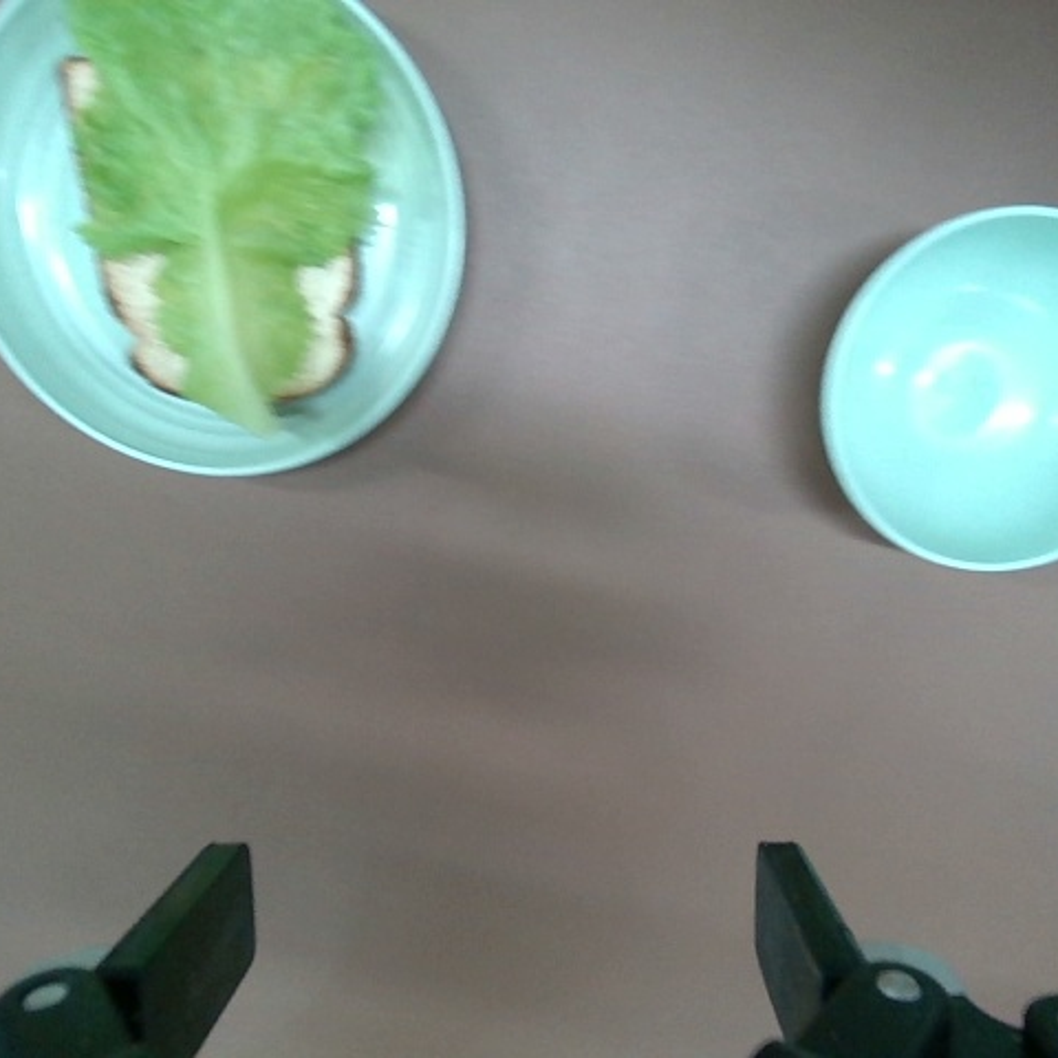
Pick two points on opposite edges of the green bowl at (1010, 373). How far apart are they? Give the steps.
Actual span: about 13.5 cm
Edges: (1009, 208), (1009, 569)
Span in pixels = 569 - 208 = 361 px
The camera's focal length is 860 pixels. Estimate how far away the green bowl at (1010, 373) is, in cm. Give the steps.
Distance = focal length * actual span / span in pixels = 860 * 13.5 / 361 = 32.2 cm
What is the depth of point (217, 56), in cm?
31.3
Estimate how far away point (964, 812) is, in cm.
41.6
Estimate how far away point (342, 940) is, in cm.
43.4
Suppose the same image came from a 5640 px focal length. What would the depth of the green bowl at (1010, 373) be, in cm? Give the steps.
Distance = focal length * actual span / span in pixels = 5640 * 13.5 / 361 = 210.9 cm
